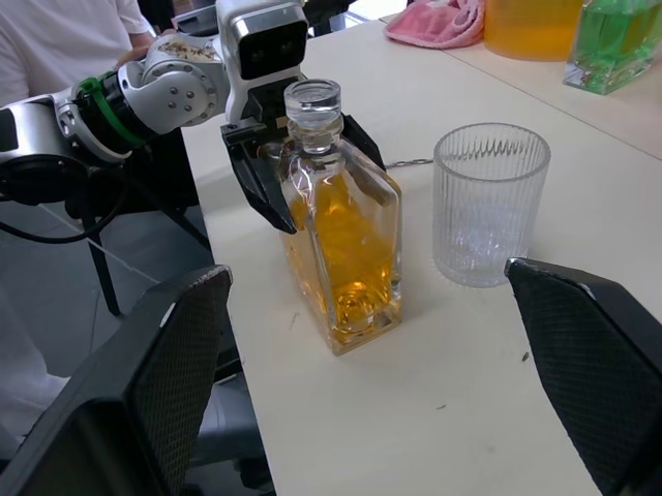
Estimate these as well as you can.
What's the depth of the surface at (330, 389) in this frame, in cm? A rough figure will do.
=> 25
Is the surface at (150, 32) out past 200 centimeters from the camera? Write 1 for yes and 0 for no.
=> 0
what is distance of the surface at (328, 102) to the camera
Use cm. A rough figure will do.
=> 19
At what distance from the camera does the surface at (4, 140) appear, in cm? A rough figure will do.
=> 30
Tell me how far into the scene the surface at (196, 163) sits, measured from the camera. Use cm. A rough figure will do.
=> 46
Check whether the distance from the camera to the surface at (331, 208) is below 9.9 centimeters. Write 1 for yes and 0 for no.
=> 0
